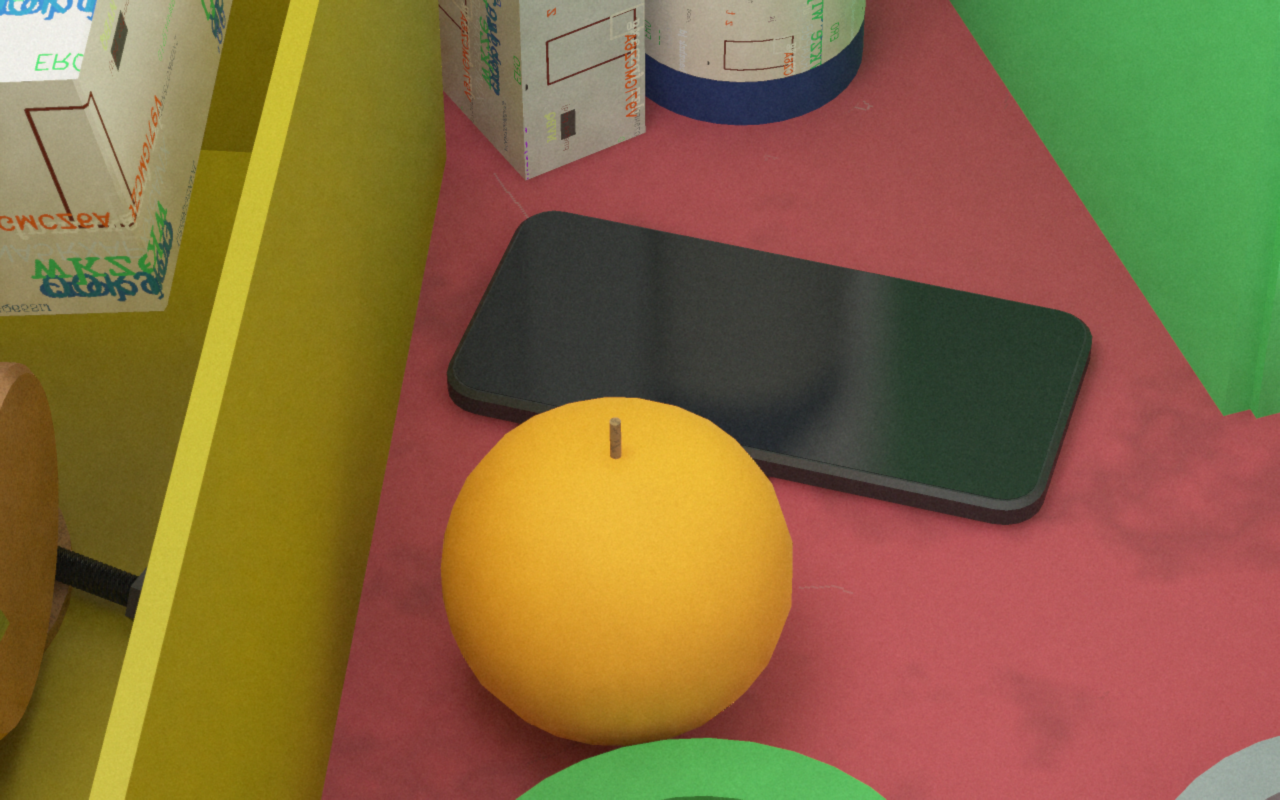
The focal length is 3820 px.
distance camera the phone located at [784, 361]
(Unit: cm) Round it. Number only.
=> 94
Along the viewing direction, how far away is the spot at [300, 706]? (Unit: cm) Round it. Number only.
=> 81
In this photo, does the spot at [66, 457] lie less than 60 centimeters from the point the shot was taken from? Yes or no?
=> no
